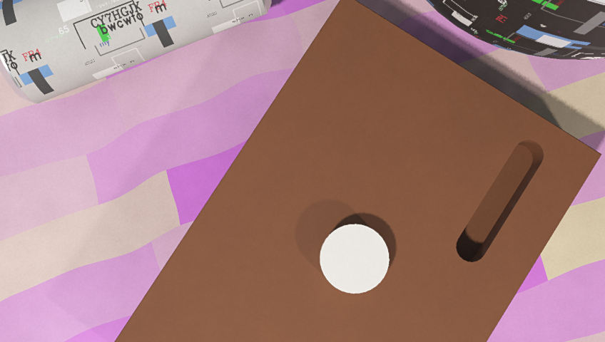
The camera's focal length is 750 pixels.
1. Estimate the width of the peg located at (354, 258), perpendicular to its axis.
3.3 cm
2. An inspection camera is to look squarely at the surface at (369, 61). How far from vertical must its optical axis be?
0 degrees
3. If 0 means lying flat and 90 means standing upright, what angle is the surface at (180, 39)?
78 degrees
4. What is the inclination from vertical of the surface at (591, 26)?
1 degree
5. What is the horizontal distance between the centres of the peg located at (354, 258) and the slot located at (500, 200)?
7.8 cm
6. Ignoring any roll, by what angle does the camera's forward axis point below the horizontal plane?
85 degrees
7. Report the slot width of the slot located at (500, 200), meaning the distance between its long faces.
1.5 cm
